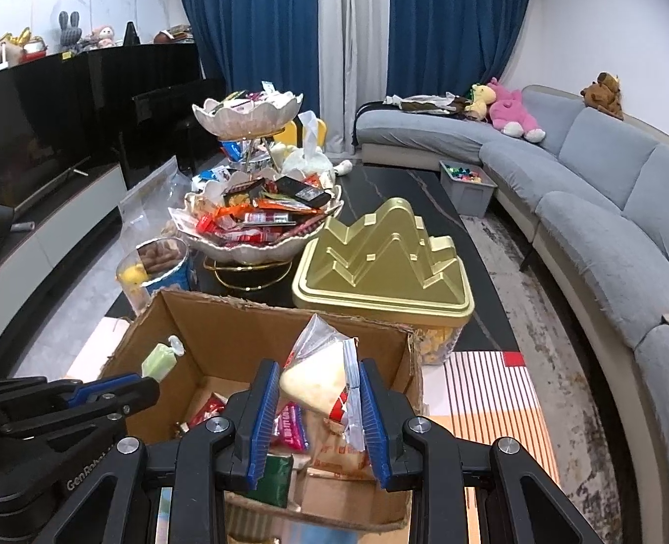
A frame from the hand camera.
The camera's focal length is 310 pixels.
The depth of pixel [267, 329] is 0.257 m.
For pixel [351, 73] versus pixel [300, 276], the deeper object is pixel [351, 73].
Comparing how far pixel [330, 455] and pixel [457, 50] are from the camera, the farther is pixel [457, 50].
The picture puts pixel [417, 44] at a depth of 1.892 m.
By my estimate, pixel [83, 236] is 1.079 m from the camera.
